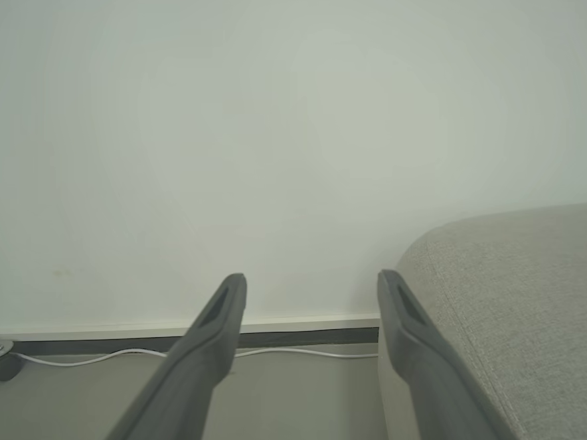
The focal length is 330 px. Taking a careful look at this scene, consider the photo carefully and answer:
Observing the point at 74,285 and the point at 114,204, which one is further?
the point at 74,285

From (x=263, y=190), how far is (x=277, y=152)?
62 millimetres

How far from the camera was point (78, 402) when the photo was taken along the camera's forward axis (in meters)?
0.584

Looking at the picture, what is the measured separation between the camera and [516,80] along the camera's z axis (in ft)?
1.337

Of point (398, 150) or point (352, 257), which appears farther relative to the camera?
point (352, 257)

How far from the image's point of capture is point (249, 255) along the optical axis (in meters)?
0.562

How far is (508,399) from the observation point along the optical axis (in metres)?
0.169

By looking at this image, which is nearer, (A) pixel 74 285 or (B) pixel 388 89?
(B) pixel 388 89

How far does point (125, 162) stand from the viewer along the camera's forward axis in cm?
49.3

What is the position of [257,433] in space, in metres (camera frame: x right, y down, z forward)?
(-0.059, 0.341, 0.494)

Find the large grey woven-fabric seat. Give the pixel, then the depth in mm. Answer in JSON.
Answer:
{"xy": [546, 332], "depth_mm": 189}

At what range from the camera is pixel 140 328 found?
65.4cm

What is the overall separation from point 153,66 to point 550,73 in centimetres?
49.1

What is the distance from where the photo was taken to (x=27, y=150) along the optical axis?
0.493 m

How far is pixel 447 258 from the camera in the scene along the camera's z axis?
0.300 metres

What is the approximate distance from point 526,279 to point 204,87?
41.2 cm

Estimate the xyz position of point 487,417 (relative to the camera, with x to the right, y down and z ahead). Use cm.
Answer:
(3.6, 3.6, 5.5)
